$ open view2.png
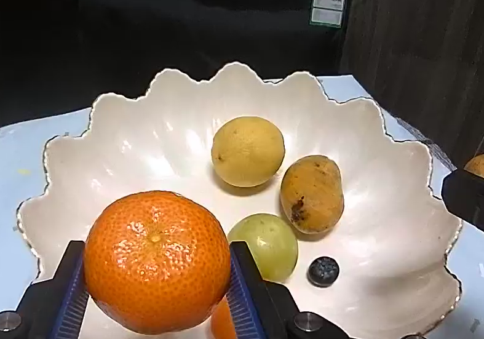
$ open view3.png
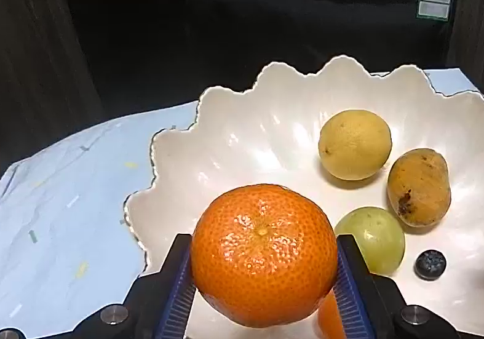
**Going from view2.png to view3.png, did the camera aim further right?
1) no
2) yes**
1

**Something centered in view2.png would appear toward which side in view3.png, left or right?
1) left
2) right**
2

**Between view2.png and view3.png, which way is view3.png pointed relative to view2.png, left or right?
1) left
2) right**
1

